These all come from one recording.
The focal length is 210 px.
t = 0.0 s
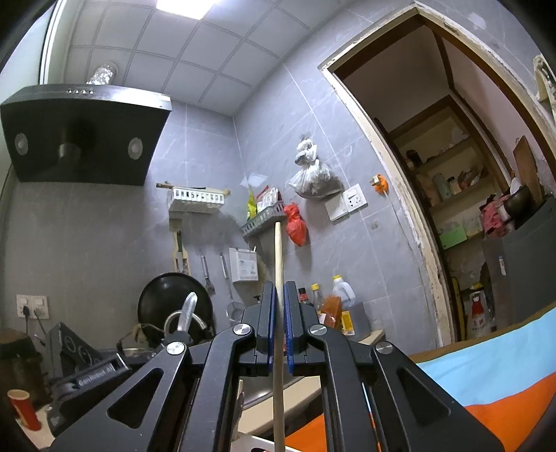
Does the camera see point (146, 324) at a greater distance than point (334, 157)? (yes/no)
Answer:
No.
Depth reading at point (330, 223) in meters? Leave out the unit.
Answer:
0.845
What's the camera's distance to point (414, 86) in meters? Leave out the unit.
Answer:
1.323
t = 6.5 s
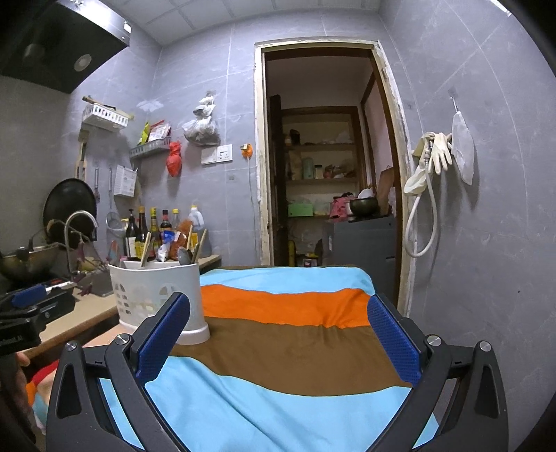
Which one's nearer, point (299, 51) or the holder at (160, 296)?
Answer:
holder at (160, 296)
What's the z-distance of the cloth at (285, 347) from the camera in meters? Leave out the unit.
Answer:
0.278
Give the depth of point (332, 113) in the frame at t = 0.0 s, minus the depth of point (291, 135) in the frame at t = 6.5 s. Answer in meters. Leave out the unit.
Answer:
-1.348
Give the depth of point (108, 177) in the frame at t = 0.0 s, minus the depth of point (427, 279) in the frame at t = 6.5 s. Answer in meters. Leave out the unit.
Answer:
-0.173
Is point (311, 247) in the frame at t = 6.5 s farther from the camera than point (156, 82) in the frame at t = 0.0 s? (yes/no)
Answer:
Yes.
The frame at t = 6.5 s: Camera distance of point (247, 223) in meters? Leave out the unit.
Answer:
1.012
